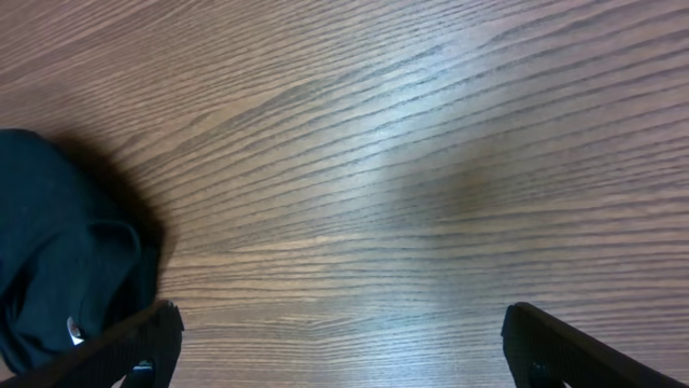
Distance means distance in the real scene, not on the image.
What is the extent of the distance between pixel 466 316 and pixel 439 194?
0.317 ft

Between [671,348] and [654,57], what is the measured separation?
0.619ft

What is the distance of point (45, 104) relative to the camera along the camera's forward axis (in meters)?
0.336

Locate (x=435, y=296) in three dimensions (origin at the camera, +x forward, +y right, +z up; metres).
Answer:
(0.268, 0.072, -0.080)

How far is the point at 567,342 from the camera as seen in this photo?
0.069 meters

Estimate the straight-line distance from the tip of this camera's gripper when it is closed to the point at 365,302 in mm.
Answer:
199

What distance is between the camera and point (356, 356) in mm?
297

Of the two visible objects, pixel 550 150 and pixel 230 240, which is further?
pixel 230 240

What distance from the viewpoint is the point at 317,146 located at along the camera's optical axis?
0.271m

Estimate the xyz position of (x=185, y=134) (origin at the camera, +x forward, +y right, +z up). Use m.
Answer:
(0.300, -0.134, 0.050)

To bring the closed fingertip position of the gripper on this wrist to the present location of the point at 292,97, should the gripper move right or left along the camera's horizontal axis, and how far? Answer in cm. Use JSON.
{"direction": "left", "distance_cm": 3.8}

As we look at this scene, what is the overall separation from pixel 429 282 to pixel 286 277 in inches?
4.68

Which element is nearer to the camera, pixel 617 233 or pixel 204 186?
pixel 617 233

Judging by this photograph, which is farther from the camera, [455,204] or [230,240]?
[230,240]

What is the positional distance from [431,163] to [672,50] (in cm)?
15.0

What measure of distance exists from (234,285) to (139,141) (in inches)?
6.14

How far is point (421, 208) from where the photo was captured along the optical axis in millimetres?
258

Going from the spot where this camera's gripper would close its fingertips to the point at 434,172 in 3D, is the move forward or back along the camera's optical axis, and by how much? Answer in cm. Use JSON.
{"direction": "forward", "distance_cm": 15.6}

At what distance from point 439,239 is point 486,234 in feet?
0.107

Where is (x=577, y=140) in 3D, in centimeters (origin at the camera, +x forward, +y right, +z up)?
(22.3, 15.2, 3.3)

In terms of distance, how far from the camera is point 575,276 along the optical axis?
238 mm

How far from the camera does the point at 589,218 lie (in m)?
0.229

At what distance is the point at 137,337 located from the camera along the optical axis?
0.248 ft

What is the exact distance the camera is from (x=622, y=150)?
21.7 centimetres

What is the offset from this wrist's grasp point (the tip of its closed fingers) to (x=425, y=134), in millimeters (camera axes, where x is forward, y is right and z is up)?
(153, 60, 76)
